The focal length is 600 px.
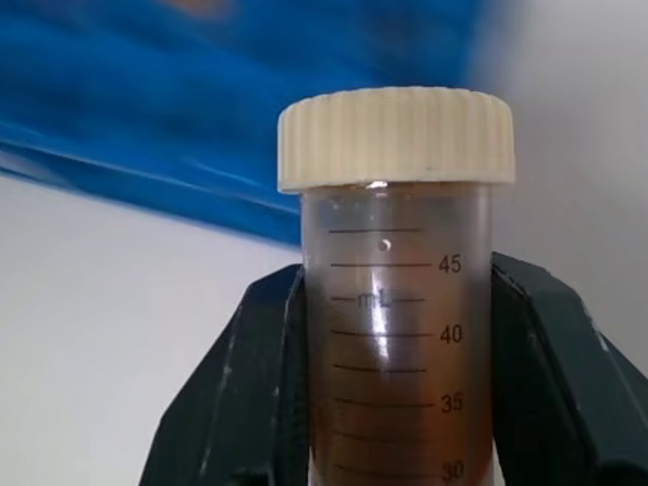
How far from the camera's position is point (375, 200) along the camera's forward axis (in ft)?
0.258

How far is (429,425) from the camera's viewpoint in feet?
0.255

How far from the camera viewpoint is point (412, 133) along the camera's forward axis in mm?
76

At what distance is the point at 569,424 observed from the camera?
0.061 metres

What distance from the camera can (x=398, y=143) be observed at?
0.249 ft

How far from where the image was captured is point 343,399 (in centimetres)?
8.1

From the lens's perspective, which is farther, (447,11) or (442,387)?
(447,11)

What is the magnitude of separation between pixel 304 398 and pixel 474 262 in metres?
0.029

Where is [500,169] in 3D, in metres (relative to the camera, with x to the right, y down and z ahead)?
(0.024, -0.010, 0.082)

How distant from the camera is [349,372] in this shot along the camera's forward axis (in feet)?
0.264

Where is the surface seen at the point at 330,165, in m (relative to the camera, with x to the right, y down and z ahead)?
(0.001, -0.010, 0.079)

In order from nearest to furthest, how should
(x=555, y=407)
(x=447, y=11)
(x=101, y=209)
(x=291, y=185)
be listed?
(x=555, y=407) < (x=291, y=185) < (x=447, y=11) < (x=101, y=209)

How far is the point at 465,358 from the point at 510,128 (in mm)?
33

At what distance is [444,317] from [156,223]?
0.139 m

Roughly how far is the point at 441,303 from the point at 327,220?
19 millimetres

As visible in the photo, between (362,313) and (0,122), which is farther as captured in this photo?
(0,122)

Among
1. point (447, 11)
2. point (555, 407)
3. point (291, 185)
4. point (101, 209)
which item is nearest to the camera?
point (555, 407)

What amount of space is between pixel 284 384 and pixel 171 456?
0.046 ft

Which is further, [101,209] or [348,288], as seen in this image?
[101,209]

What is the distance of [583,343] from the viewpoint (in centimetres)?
6.9

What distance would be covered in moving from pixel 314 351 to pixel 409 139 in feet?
0.105

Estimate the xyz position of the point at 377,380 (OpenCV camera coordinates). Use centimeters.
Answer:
(0.7, 1.8, 7.9)

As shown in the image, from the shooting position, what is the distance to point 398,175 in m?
0.076
